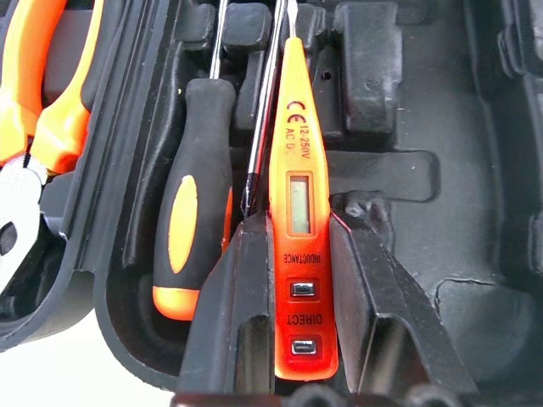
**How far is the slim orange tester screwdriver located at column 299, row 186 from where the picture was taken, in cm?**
9.4 centimeters

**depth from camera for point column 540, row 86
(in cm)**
10.3 centimeters

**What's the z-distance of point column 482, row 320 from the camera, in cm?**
10.6 centimeters

